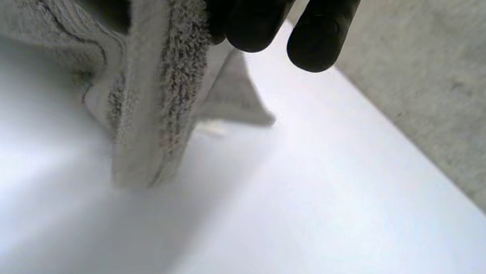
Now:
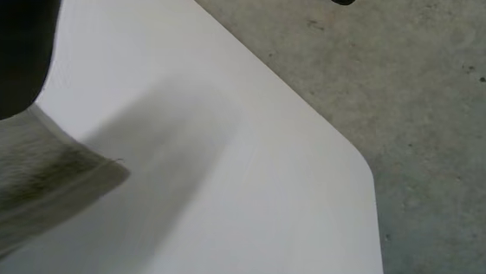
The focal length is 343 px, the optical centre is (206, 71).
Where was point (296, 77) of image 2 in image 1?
[430, 142]
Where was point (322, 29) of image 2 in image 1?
[469, 94]
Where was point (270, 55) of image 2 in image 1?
[400, 114]
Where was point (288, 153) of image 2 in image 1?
[431, 233]
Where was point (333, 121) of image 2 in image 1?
[475, 199]
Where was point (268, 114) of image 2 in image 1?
[403, 184]
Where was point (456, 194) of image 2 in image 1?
out of view
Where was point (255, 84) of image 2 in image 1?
[386, 146]
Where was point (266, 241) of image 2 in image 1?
out of view
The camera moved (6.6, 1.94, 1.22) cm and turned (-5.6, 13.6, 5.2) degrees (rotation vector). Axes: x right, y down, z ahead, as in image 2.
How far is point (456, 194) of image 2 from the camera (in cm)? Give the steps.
Same point in image 1: out of view, so can't triangulate
Depth ≈ 56.0 cm
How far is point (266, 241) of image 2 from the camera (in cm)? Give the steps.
Same point in image 1: out of view, so can't triangulate
Depth ≈ 30.7 cm
